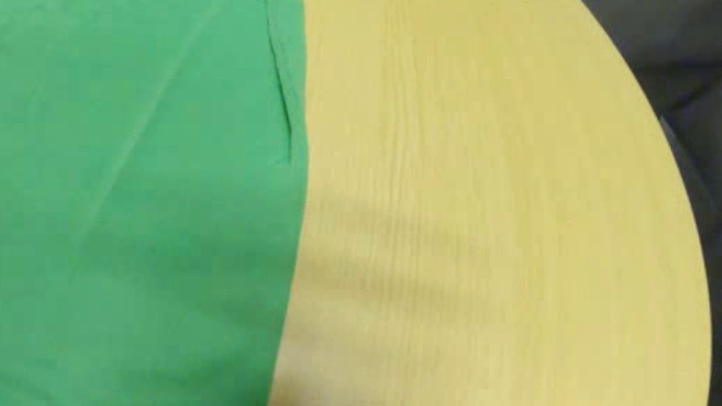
distance the point at column 369, row 10 and the point at column 409, row 183
In meters, please. Number only.
0.187
What's the depth to the point at column 347, row 2 in meters? Number only.
0.328
Is the separation between the point at column 409, row 183 and the camera under 0.5 meters? Return a boolean.
true
